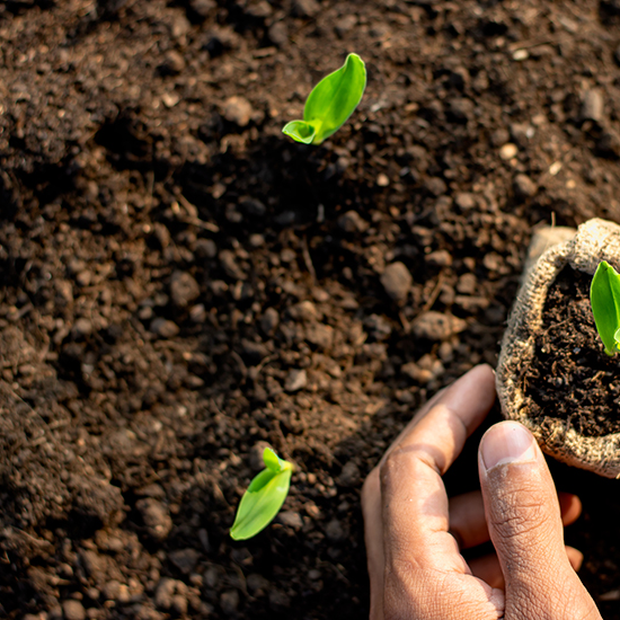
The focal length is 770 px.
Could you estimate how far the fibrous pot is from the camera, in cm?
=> 22.3
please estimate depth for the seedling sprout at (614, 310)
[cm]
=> 20.0
